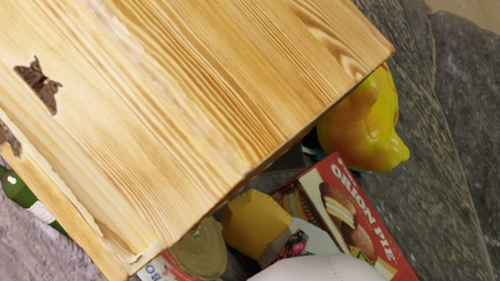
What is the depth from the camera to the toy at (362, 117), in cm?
119.0
